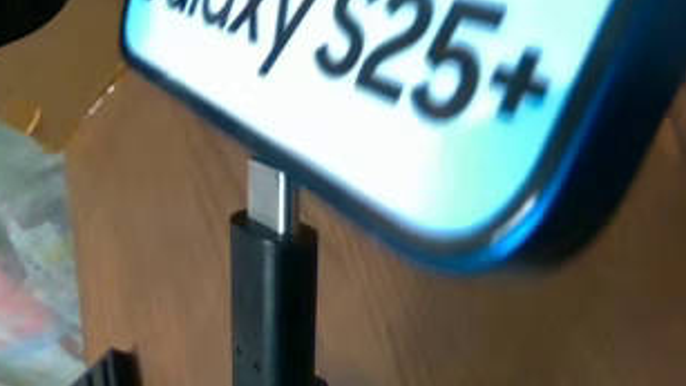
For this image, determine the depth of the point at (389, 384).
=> 41.1 cm.
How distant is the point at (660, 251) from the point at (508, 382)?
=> 9.4 cm.
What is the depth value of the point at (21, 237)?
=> 92.4 cm.
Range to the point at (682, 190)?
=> 35.7 cm.
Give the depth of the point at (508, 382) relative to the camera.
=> 37.0 cm.
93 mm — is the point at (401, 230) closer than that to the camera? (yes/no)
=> Yes.
